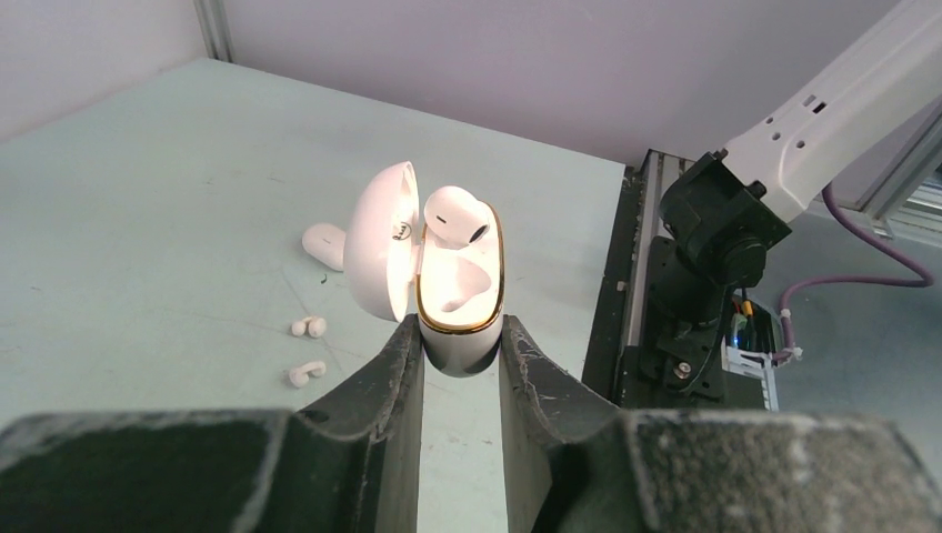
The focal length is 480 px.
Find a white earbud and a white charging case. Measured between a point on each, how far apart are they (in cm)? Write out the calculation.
White earbud: pixel (316, 369), depth: about 37.1 cm
White charging case: pixel (393, 260), depth: about 11.5 cm
Gap across the image: about 13.2 cm
Depth gap = 37.1 - 11.5 = 25.6 cm
Straight-line distance = sqrt(gap across the image^2 + depth gap^2) = sqrt(13.2^2 + 25.6^2) = 28.8 cm
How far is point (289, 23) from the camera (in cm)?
74.7
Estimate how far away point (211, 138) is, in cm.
60.7
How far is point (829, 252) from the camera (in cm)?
56.3
